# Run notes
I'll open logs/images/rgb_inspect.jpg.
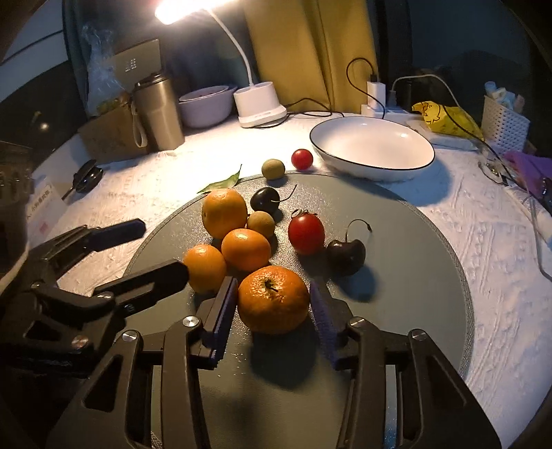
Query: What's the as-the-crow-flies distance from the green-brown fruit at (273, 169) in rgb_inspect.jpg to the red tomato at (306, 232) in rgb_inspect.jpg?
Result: 11.0 cm
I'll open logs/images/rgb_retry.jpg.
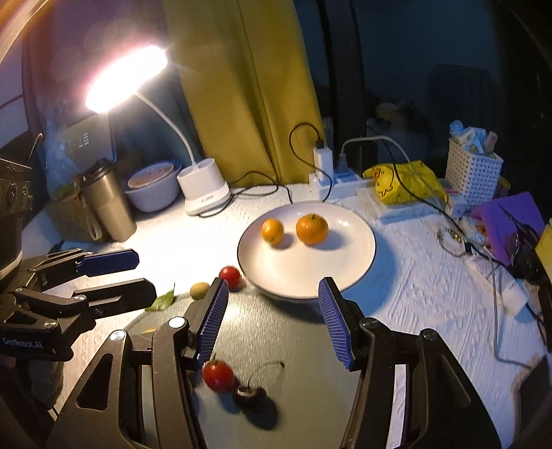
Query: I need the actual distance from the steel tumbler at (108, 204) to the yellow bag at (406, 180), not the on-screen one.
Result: 52.5 cm
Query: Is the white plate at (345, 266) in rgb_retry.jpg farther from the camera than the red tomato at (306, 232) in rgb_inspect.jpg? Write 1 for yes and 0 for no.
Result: 1
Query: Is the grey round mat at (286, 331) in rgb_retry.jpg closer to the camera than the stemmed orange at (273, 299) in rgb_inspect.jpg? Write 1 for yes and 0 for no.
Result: 0
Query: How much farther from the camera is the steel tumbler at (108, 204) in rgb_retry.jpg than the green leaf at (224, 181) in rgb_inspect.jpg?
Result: 5.4 cm
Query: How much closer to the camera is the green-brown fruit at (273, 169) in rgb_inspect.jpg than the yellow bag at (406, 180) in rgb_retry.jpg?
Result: 4.7 cm
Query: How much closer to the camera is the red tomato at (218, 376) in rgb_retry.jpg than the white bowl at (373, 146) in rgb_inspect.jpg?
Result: 12.9 cm
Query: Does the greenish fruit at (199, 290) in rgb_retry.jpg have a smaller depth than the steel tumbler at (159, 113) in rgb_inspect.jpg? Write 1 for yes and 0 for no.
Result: 1
